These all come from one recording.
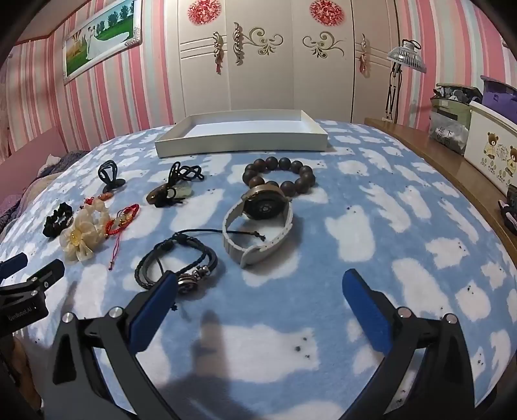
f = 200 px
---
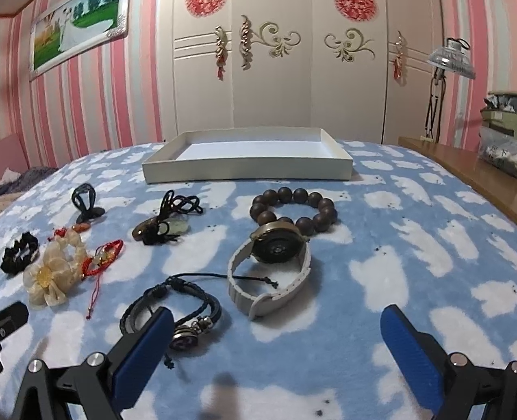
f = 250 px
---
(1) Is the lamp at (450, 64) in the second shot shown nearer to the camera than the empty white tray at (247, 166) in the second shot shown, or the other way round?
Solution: Of the empty white tray at (247, 166) in the second shot shown and the lamp at (450, 64) in the second shot shown, the shallower in depth is the empty white tray.
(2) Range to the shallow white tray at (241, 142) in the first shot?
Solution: The camera's distance to the shallow white tray at (241, 142) in the first shot comes out to 341 millimeters.
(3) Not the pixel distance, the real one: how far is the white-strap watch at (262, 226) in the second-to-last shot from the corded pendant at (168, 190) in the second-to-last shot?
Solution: The distance of the white-strap watch at (262, 226) in the second-to-last shot from the corded pendant at (168, 190) in the second-to-last shot is about 125 millimeters.
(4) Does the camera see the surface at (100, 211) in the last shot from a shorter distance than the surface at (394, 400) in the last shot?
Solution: Nope.
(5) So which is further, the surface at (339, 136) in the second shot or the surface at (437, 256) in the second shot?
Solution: Checking the surface at (339, 136) in the second shot against the surface at (437, 256) in the second shot, the farther from the camera turns out to be the surface at (339, 136) in the second shot.
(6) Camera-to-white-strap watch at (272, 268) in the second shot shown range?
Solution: The depth of the white-strap watch at (272, 268) in the second shot shown is 203 millimeters.
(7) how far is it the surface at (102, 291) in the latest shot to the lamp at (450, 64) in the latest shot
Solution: The estimated distance from the lamp at (450, 64) in the latest shot to the surface at (102, 291) in the latest shot is 1036 millimeters.
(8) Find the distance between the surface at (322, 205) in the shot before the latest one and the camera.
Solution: The estimated depth of the surface at (322, 205) in the shot before the latest one from the camera is 220 millimeters.
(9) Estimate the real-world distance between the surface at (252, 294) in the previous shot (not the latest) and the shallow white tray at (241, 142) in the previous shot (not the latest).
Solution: The actual distance between the surface at (252, 294) in the previous shot (not the latest) and the shallow white tray at (241, 142) in the previous shot (not the latest) is close to 276 millimeters.
